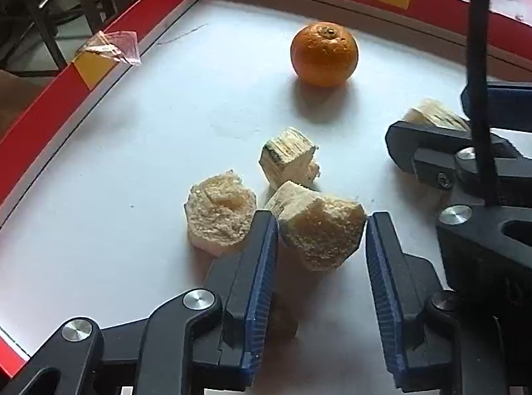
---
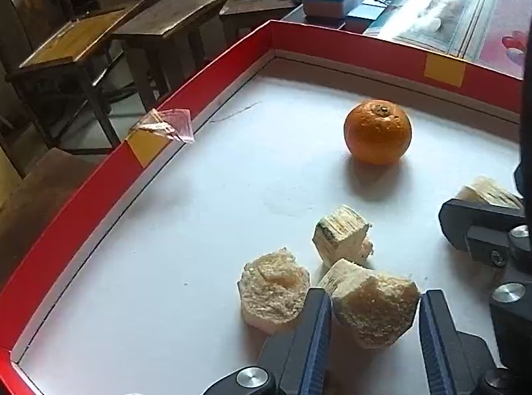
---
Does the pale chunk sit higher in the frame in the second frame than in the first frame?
No.
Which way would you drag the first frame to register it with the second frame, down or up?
Down.
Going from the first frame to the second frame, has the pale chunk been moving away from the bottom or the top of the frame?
The top.
